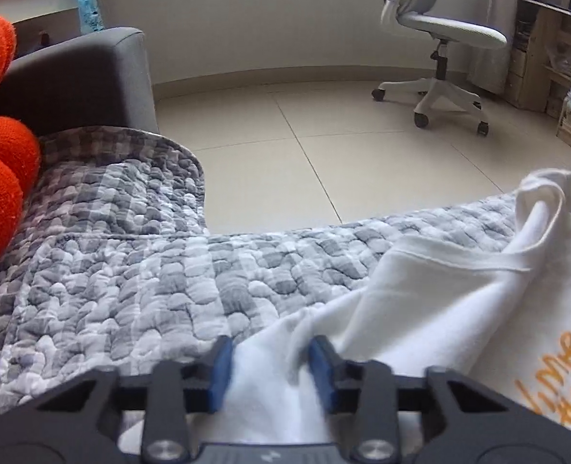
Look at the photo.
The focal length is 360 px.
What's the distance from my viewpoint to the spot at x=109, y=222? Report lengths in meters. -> 0.289 m
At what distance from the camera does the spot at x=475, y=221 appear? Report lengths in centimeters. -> 26.1 cm
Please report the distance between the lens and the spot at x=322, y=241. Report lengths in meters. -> 0.248 m
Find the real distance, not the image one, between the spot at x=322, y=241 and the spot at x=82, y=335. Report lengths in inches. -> 6.5 in
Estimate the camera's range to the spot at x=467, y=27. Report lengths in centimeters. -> 115.1 cm
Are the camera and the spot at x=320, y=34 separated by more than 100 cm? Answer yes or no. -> Yes
